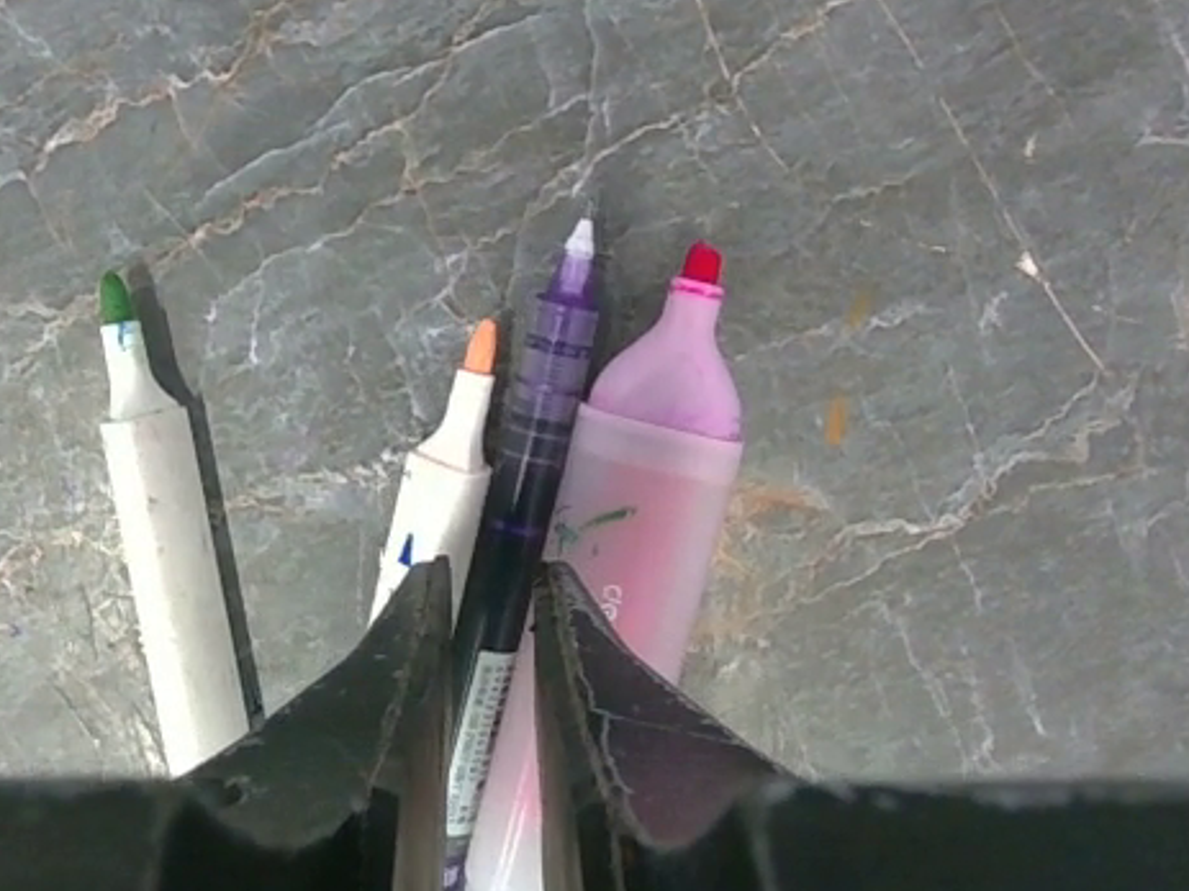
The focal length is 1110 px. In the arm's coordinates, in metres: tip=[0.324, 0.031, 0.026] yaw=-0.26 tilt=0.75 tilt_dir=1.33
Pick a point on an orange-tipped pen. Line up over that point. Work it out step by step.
Orange-tipped pen: pixel (445, 481)
Spot straight below the gripper: (495, 565)
Offset right in the image ≈ -0.007 m
Offset up in the image ≈ 0.013 m
Image right, in the arm's axes = (cos(yaw), sin(yaw)) = (cos(-0.26), sin(-0.26)) = (0.966, -0.257)
Image up, in the arm's axes = (-sin(yaw), cos(yaw)) = (0.257, 0.966)
Move = offset right × image right + offset up × image up = -0.007 × (0.966, -0.257) + 0.013 × (0.257, 0.966) = (-0.003, 0.014) m
New position = tip + move = (0.324, 0.031) + (-0.003, 0.014) = (0.321, 0.045) m
Length of the move = √((-0.003)² + 0.014²) = 0.014 m
Lined up to begin with (within 0.02 m)? 0.014 < 0.02, so yes
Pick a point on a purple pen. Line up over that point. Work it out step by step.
Purple pen: pixel (545, 391)
Spot straight below the gripper: (495, 565)
Offset right in the image ≈ 0.007 m
Offset up in the image ≈ 0.026 m
Image right, in the arm's axes = (cos(yaw), sin(yaw)) = (cos(-0.26), sin(-0.26)) = (0.966, -0.257)
Image up, in the arm's axes = (-sin(yaw), cos(yaw)) = (0.257, 0.966)
Move = offset right × image right + offset up × image up = 0.007 × (0.966, -0.257) + 0.026 × (0.257, 0.966) = (0.013, 0.023) m
New position = tip + move = (0.324, 0.031) + (0.013, 0.023) = (0.337, 0.054) m
Length of the move = √(0.013² + 0.023²) = 0.026 m
Lined up to begin with (within 0.02 m)? 0.026 ≥ 0.02, so no
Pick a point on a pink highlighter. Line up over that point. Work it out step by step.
Pink highlighter: pixel (648, 481)
Spot straight below the gripper: (495, 565)
Offset right in the image ≈ 0.021 m
Offset up in the image ≈ 0.014 m
Image right, in the arm's axes = (cos(yaw), sin(yaw)) = (cos(-0.26), sin(-0.26)) = (0.966, -0.257)
Image up, in the arm's axes = (-sin(yaw), cos(yaw)) = (0.257, 0.966)
Move = offset right × image right + offset up × image up = 0.021 × (0.966, -0.257) + 0.014 × (0.257, 0.966) = (0.024, 0.008) m
New position = tip + move = (0.324, 0.031) + (0.024, 0.008) = (0.348, 0.039) m
Length of the move = √(0.024² + 0.008²) = 0.025 m
Lined up to begin with (within 0.02 m)? 0.025 ≥ 0.02, so no
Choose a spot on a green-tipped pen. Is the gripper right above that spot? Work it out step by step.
Green-tipped pen: pixel (163, 532)
Spot straight below the gripper: (495, 565)
Offset right in the image ≈ -0.048 m
Offset up in the image ≈ 0.005 m
Image right, in the arm's axes = (cos(yaw), sin(yaw)) = (cos(-0.26), sin(-0.26)) = (0.966, -0.257)
Image up, in the arm's axes = (-sin(yaw), cos(yaw)) = (0.257, 0.966)
Move = offset right × image right + offset up × image up = -0.048 × (0.966, -0.257) + 0.005 × (0.257, 0.966) = (-0.045, 0.017) m
New position = tip + move = (0.324, 0.031) + (-0.045, 0.017) = (0.279, 0.048) m
Length of the move = √((-0.045)² + 0.017²) = 0.048 m
Lined up (within 0.02 m)? 0.048 ≥ 0.02, so no
